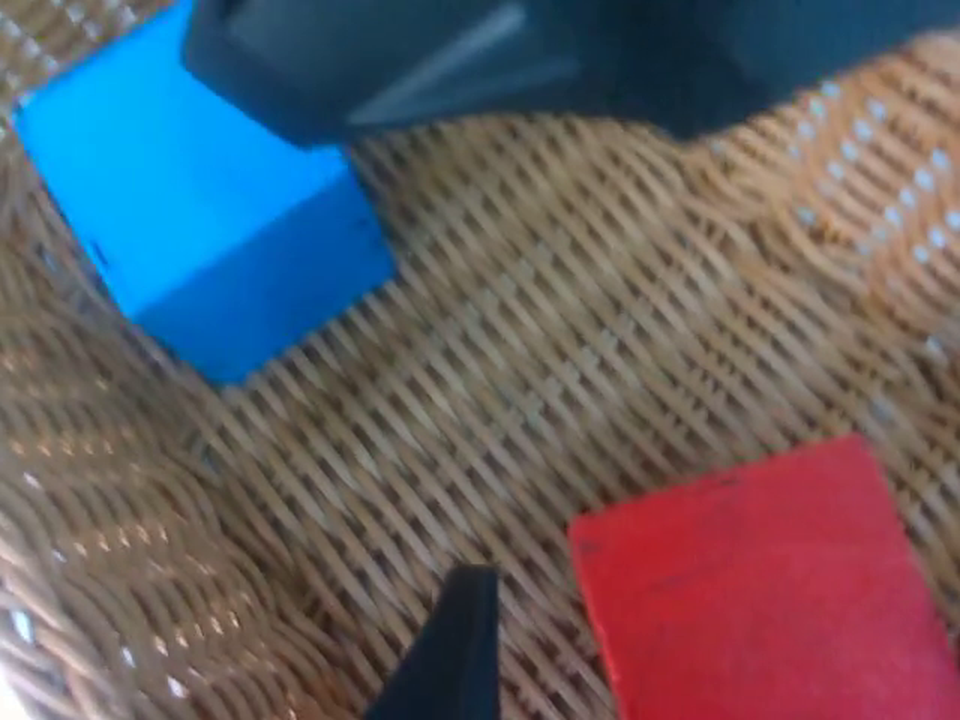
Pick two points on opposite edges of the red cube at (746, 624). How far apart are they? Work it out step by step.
Real size ≈ 4.9 cm
Opposite edges: (606, 668), (921, 570)
Apparent size = √((921 − 606)² + (668 − 570)²) = 330 px
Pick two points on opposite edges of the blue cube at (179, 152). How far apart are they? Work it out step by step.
Real size ≈ 7.0 cm
Opposite edges: (111, 46), (299, 337)
Apparent size = √((299 − 111)² + (337 − 46)²) = 346 px
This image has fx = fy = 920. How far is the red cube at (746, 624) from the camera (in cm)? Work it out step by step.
Depth = focal length × real size ÷ apparent size = 920 × 4.9 ÷ 330 = 13.7 cm
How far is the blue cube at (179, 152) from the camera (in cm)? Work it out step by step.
Depth = focal length × real size ÷ apparent size = 920 × 7.0 ÷ 346 = 18.6 cm
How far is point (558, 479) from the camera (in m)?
0.202
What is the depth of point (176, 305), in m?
0.174
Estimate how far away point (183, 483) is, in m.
0.207
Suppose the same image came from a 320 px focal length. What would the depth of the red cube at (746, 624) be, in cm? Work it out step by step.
Depth = focal length × real size ÷ apparent size = 320 × 4.9 ÷ 330 = 4.8 cm
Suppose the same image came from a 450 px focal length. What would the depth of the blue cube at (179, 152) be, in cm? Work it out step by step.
Depth = focal length × real size ÷ apparent size = 450 × 7.0 ÷ 346 = 9.1 cm
